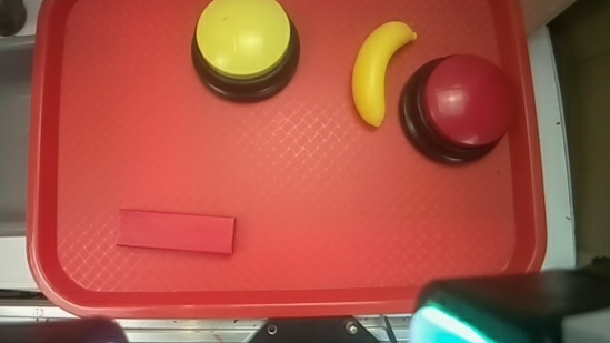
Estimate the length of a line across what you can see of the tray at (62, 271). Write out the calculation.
Actual span ~ 40.4 cm
Opposite edges: (30, 139), (536, 125)
Span in pixels = sqrt((536 - 30)**2 + (139 - 125)**2) = 506 px
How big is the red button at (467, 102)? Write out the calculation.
Actual span ~ 7.0 cm
Opposite edges: (467, 56), (467, 149)
Span in pixels = 149 - 56 = 93 px
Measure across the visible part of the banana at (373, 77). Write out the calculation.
Actual span ~ 8.3 cm
Opposite edges: (359, 116), (396, 21)
Span in pixels = sqrt((396 - 359)**2 + (116 - 21)**2) = 102 px
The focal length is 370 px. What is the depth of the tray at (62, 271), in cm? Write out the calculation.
Depth = focal length * actual span / span in pixels = 370 * 40.4 / 506 = 29.5 cm
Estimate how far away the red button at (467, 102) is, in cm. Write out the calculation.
Depth = focal length * actual span / span in pixels = 370 * 7.0 / 93 = 27.8 cm
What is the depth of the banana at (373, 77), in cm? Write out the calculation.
Depth = focal length * actual span / span in pixels = 370 * 8.3 / 102 = 30.1 cm
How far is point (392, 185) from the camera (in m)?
0.294
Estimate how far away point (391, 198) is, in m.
0.294
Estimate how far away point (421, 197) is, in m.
0.294
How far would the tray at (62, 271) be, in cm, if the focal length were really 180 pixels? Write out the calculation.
Depth = focal length * actual span / span in pixels = 180 * 40.4 / 506 = 14.4 cm
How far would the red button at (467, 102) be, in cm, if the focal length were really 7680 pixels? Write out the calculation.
Depth = focal length * actual span / span in pixels = 7680 * 7.0 / 93 = 578.1 cm
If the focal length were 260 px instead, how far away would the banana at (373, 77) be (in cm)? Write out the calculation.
Depth = focal length * actual span / span in pixels = 260 * 8.3 / 102 = 21.2 cm
